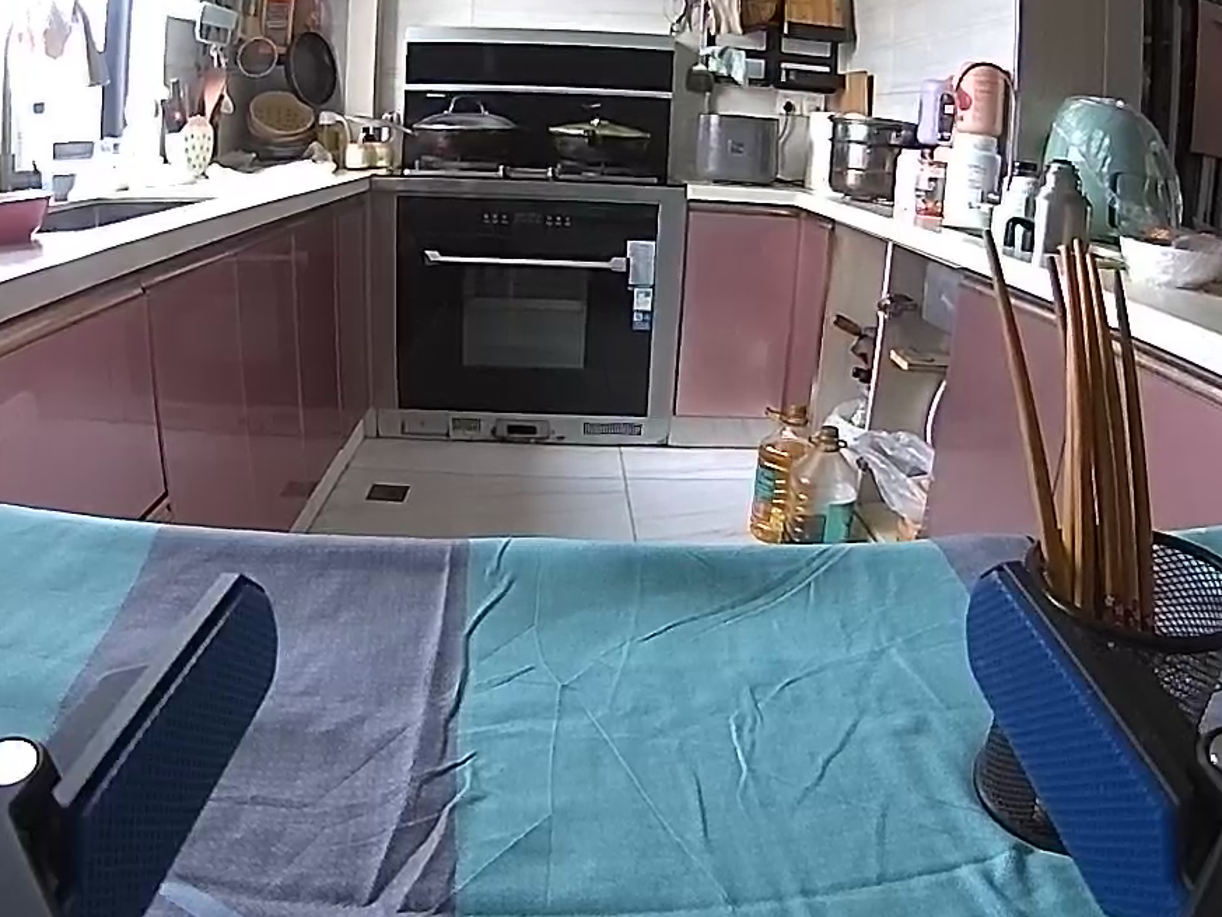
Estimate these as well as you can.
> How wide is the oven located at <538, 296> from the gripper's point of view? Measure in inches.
32.2 in
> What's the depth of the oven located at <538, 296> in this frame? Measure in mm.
2472 mm
